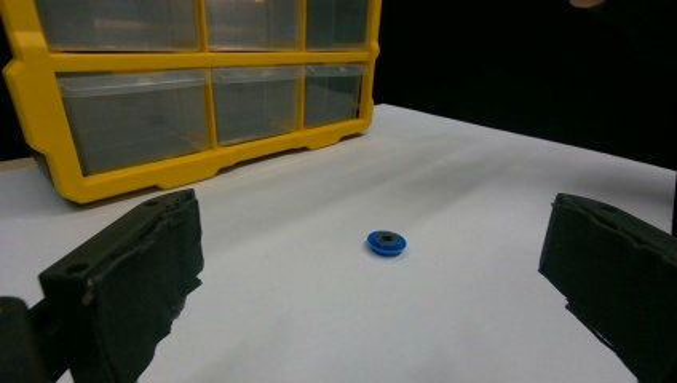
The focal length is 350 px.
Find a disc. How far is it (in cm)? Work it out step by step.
Location: (387, 241)
Edge pixels: (368, 243), (406, 243)
Size in the image = 406 - 368 = 38 px
Actual size ≈ 2.9 cm
Depth = focal length × actual size / size in the image = 350 × 2.9 / 38 = 26.7 cm
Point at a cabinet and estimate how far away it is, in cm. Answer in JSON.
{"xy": [102, 184], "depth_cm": 28.2}
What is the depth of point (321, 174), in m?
0.382
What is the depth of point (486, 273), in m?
0.244
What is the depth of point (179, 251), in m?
0.080
